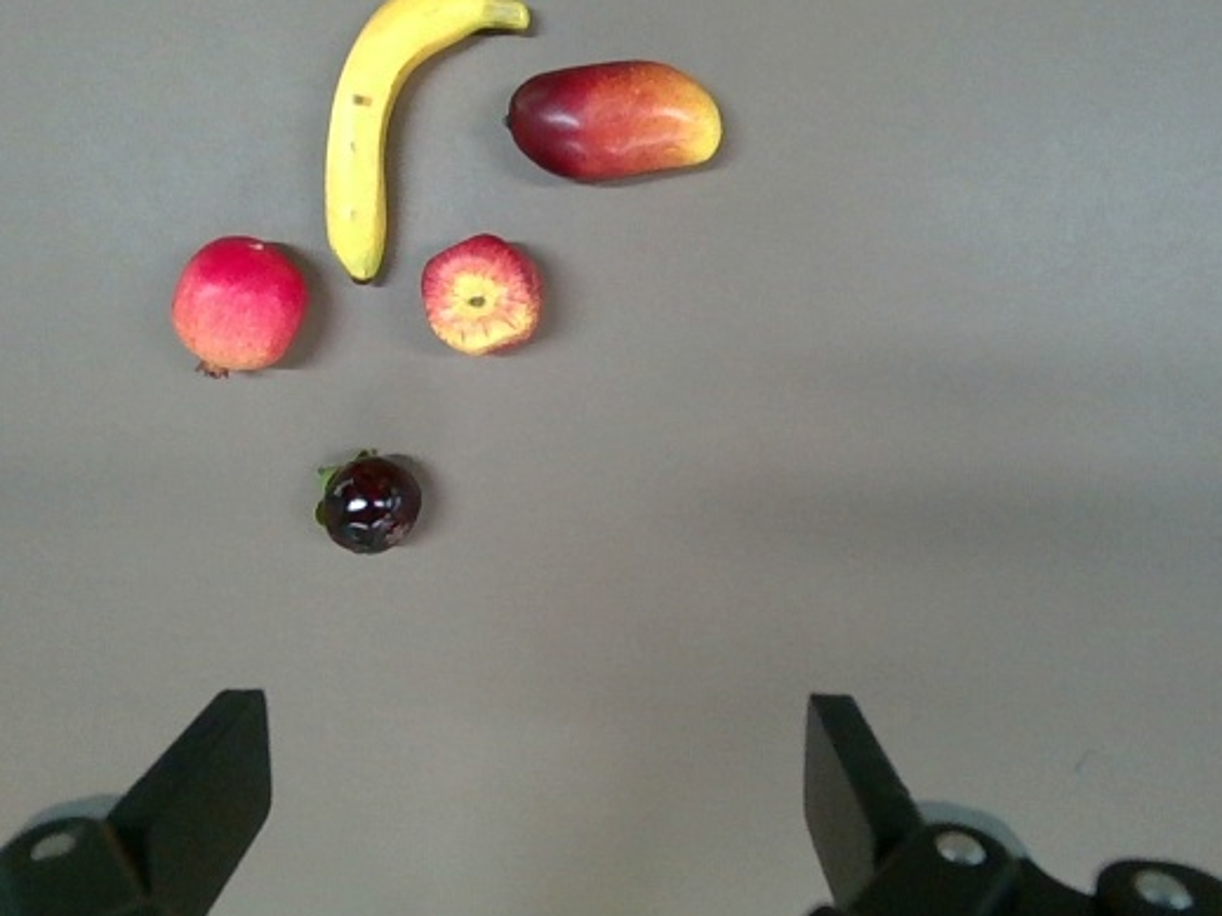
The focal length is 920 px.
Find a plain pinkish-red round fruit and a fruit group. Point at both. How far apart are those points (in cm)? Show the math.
Plain pinkish-red round fruit: at (238, 297), depth ≈ 52.1 cm
Fruit group: at (611, 121), depth ≈ 51.1 cm
Offset across the image ≈ 23.4 cm
Depth offset = 52.1 - 51.1 = 1.0 cm
Distance = √(offset across the image² + depth offset²) = √(23.4² + 1.0²) = 23.4 cm
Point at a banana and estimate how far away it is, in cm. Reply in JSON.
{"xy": [432, 15], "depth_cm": 52.6}
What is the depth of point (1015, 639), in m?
0.596
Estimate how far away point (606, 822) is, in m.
0.626
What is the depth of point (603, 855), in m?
0.630
